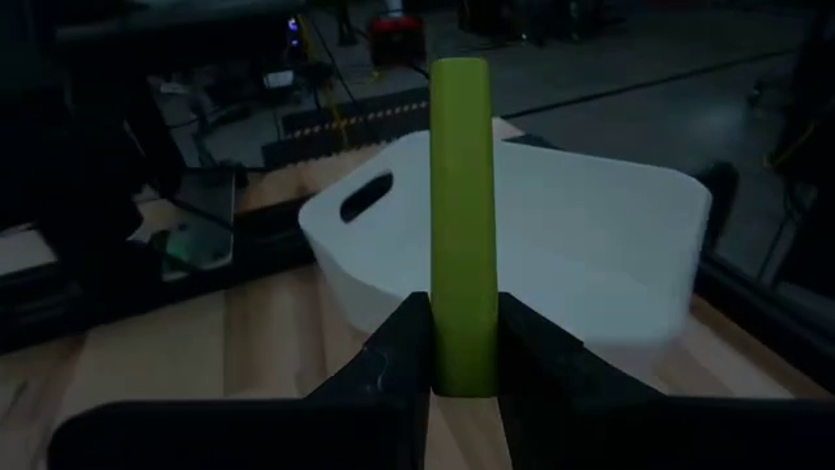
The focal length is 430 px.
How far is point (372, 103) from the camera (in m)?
2.932
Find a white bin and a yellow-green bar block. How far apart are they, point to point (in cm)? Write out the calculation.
White bin: pixel (602, 219), depth ≈ 25.8 cm
Yellow-green bar block: pixel (465, 289), depth ≈ 9.3 cm
Offset in the image plane ≈ 10.3 cm
Depth offset = 25.8 - 9.3 = 16.5 cm
Total distance = √(offset in the image plane² + depth offset²) = √(10.3² + 16.5²) = 19.5 cm
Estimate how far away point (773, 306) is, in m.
0.232
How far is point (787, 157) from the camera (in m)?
1.796
